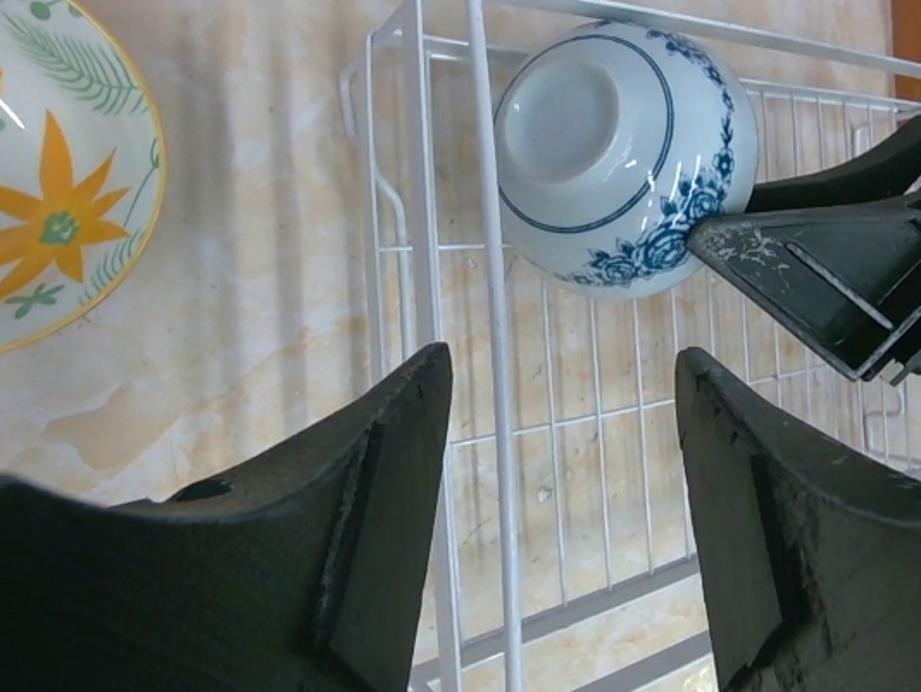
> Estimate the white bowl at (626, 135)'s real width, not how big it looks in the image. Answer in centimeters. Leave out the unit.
8.6
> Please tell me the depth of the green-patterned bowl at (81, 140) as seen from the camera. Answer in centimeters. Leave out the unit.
23.2
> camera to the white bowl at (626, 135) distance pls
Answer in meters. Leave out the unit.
0.228
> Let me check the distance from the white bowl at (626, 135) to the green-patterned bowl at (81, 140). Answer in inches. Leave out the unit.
7.4
